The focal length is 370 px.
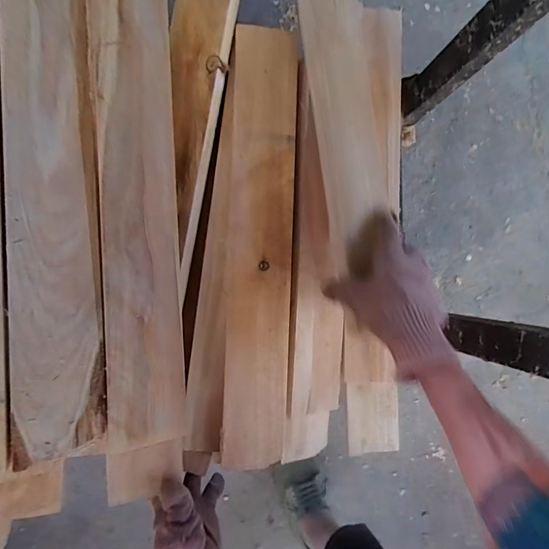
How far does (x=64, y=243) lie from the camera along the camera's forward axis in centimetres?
34.2

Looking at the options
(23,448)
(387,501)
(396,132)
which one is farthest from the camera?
(387,501)

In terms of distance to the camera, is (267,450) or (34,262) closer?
(34,262)

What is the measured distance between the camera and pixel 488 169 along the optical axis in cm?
77.3

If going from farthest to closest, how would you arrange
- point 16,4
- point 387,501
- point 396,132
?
point 387,501
point 396,132
point 16,4

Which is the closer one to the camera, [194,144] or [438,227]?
[194,144]

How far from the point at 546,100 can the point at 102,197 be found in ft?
3.044

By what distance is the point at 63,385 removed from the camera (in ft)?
1.071

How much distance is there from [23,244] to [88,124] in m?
0.136

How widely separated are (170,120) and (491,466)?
0.419 meters

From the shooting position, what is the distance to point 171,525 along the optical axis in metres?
0.373

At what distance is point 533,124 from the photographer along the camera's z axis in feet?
2.595

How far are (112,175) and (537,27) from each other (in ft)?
3.088

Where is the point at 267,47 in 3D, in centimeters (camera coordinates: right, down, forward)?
(-0.8, -26.0, 42.0)

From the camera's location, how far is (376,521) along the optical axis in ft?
2.351

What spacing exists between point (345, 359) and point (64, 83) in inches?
17.46

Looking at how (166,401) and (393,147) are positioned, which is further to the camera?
(393,147)

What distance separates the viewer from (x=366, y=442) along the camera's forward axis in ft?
1.639

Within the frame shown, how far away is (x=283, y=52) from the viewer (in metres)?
0.425

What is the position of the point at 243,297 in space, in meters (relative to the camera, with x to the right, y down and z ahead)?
(-0.035, 0.027, 0.419)

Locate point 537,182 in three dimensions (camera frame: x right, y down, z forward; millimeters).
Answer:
(564, -198, 790)

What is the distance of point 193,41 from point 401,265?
342mm

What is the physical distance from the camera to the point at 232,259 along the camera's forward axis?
422 mm
